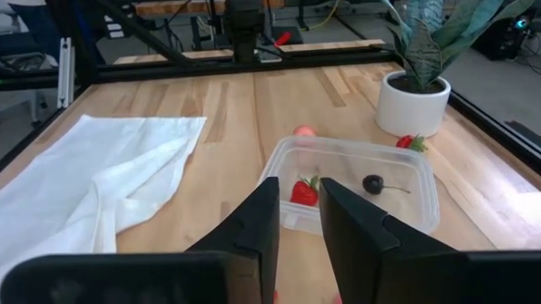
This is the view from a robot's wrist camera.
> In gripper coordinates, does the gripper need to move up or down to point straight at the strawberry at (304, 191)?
Shift down.
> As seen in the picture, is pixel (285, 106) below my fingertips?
No.
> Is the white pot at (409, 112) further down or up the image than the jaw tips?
The white pot at (409, 112) is further up in the image.
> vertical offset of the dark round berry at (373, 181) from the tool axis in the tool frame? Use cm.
It's 11.3 cm down in the gripper's frame.
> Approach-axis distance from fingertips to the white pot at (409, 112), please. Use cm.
32.6 cm more.
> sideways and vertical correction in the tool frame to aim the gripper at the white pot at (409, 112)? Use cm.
The gripper should go 18.3 cm to the right and 6.0 cm down.
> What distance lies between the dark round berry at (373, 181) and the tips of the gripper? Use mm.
Estimated at 262 mm.
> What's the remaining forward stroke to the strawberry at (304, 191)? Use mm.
193 mm forward.
